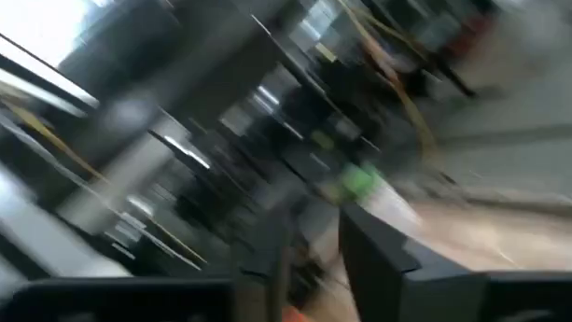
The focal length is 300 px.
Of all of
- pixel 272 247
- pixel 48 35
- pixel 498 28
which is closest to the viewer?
pixel 272 247

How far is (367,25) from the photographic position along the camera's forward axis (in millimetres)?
3807

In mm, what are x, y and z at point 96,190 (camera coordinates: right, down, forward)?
(-2080, 328, 3297)

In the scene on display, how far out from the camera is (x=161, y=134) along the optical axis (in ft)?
11.231

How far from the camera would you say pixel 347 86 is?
2.876m

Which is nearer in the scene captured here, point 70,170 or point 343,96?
point 343,96

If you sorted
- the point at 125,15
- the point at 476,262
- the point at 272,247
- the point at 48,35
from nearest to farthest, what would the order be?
1. the point at 272,247
2. the point at 476,262
3. the point at 48,35
4. the point at 125,15

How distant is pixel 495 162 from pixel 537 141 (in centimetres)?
29.3

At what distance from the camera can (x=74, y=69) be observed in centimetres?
300.6

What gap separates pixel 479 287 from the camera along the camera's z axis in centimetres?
3.9

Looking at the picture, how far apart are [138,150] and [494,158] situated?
11.363 ft

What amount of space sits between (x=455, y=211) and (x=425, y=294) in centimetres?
66.7

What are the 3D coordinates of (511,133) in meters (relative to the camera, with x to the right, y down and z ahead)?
(1.836, -0.220, 2.427)

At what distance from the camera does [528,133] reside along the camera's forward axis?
2273 millimetres

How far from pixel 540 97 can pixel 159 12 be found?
12.390 ft

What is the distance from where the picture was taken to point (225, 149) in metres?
3.501

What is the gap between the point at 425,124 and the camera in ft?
12.543

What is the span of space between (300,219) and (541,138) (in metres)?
2.367

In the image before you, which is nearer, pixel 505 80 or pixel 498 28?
pixel 505 80

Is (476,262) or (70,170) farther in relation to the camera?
(70,170)

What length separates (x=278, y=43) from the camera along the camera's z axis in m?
3.702

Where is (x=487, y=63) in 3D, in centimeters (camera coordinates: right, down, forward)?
(260.1, -126.5, 385.6)

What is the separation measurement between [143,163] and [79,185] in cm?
68.6
